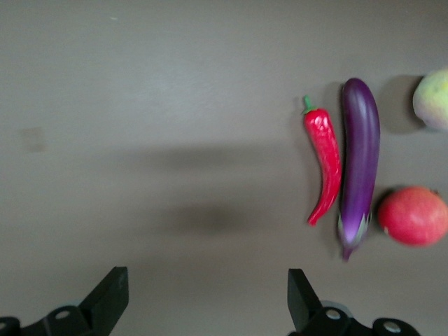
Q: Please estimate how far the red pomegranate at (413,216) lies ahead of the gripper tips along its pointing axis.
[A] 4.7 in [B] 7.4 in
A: B
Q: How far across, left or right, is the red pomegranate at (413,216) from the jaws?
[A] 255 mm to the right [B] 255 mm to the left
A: A
